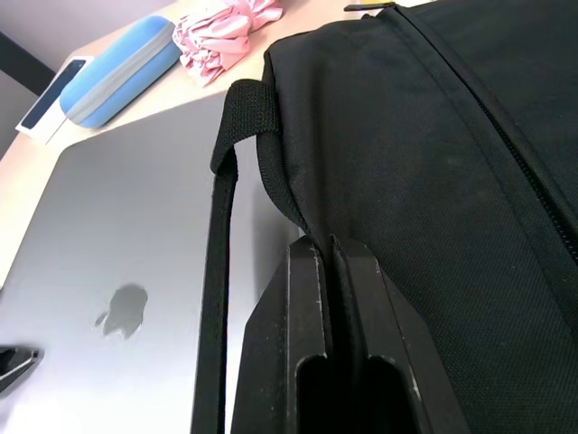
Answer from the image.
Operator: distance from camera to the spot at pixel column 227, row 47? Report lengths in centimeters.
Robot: 38.3 cm
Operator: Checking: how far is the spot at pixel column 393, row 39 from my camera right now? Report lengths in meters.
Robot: 0.199 m
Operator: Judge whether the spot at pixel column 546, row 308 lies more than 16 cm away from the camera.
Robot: no
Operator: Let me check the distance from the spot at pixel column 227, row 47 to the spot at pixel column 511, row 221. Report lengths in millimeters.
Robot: 356 mm
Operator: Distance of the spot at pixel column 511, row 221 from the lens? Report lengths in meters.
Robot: 0.114 m
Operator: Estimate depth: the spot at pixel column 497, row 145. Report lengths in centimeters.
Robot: 13.5 cm
